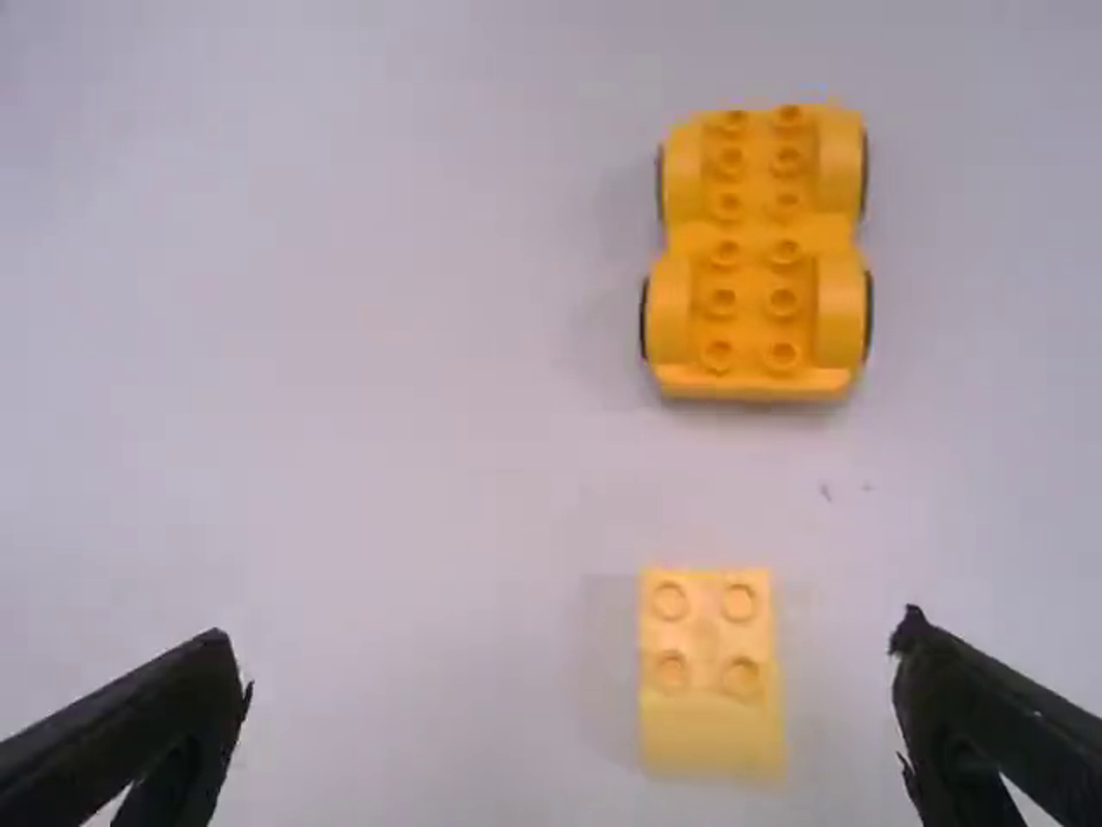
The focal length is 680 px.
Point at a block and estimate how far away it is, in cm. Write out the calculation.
Pixel: (710, 674)
Endpoints: (711, 569), (711, 772)
Span in the image = 772 - 569 = 203 px
Actual span ≈ 4.8 cm
Distance = focal length · actual span / span in the image = 680 · 4.8 / 203 = 16.1 cm
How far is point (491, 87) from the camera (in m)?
0.271
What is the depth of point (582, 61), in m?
0.264
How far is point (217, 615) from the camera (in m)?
0.216
